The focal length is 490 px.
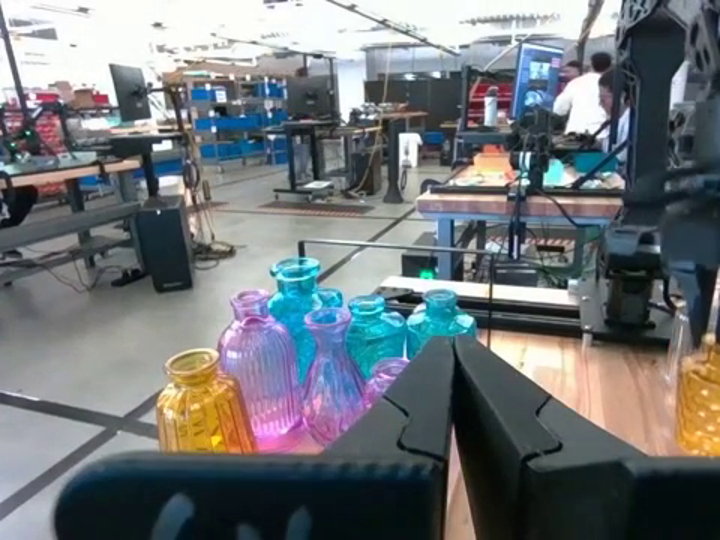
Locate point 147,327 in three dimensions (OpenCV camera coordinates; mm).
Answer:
(-1240, 342, 3001)

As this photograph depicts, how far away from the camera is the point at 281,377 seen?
40.2 centimetres

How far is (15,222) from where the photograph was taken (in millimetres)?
3435

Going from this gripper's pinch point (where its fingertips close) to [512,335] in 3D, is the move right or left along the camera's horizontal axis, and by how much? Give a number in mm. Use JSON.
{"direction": "right", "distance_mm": 194}

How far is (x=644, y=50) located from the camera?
538 mm

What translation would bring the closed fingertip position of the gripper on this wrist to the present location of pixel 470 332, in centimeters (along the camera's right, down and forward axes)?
(7.6, 3.5, 31.2)

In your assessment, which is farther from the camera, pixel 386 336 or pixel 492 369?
pixel 386 336

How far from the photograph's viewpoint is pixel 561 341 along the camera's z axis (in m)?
0.643

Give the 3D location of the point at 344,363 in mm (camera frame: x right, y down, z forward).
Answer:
(-11, 74, 389)

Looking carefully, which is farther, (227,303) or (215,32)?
(215,32)

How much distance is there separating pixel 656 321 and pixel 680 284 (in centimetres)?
28.0

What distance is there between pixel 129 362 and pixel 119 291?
1.180 meters

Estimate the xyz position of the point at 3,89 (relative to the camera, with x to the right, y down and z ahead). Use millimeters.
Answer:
(-3089, -1579, 4574)

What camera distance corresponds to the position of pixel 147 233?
3.536 metres

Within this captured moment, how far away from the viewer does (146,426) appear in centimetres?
202.6

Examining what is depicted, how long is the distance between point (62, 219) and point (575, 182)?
130.70 inches

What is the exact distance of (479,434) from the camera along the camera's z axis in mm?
78

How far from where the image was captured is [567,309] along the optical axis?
69.8 centimetres

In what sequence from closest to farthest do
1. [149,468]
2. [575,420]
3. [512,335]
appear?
[149,468] < [575,420] < [512,335]

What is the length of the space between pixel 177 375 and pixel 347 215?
509.7 centimetres

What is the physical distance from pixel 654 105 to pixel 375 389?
484mm

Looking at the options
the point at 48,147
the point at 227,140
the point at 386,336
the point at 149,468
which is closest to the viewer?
the point at 149,468

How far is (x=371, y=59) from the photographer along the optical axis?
17.604ft

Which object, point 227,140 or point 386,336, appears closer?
point 386,336

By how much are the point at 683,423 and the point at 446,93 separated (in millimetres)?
5353

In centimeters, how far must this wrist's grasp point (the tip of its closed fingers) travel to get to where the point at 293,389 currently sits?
32.3

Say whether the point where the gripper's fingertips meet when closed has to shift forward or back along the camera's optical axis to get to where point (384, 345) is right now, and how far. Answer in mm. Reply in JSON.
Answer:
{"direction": "forward", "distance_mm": 325}
